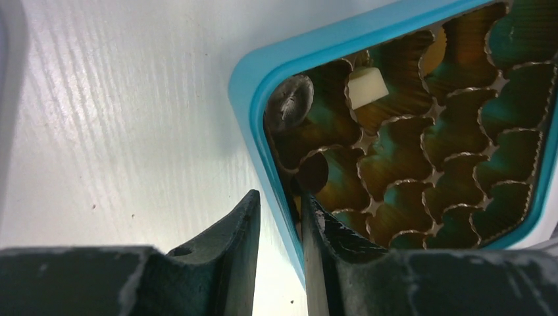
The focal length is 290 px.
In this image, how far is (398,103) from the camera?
0.508ft

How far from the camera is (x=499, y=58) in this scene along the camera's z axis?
0.166 metres

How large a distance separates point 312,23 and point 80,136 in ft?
0.442

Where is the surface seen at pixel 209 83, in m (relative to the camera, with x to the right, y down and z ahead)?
(-0.039, -0.040, 0.151)

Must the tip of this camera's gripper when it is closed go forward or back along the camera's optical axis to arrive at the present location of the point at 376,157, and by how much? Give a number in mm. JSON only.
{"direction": "forward", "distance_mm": 23}

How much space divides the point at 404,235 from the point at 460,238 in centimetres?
5.9

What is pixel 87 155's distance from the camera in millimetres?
146

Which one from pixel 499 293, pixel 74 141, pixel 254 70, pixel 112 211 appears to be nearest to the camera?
pixel 499 293

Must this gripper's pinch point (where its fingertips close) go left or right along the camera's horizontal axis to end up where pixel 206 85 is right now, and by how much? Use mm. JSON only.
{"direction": "left", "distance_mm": 39}

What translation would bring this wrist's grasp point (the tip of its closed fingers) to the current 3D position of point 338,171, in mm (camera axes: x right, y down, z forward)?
(33, -12, 9)

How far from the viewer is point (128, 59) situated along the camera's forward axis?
0.442ft

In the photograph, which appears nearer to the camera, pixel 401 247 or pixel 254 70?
pixel 254 70

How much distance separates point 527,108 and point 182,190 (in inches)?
8.69

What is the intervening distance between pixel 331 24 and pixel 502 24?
0.097m

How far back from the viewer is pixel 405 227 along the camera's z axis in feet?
0.631

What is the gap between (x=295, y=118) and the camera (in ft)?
0.489

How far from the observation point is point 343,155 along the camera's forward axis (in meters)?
0.152

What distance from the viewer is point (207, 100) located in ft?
0.507

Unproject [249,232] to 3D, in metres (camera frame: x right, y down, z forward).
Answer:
(-0.012, 0.026, 0.099)

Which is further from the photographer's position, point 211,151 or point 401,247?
point 401,247

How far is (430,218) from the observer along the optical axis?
0.188 meters

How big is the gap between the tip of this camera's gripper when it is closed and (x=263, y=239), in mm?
73

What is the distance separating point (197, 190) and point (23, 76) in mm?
97

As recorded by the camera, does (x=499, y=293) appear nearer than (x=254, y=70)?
Yes

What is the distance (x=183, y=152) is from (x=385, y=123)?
0.114m

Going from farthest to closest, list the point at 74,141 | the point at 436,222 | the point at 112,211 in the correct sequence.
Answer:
the point at 436,222 → the point at 112,211 → the point at 74,141

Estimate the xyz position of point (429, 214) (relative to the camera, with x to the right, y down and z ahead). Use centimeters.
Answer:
(9.7, 3.7, 18.8)
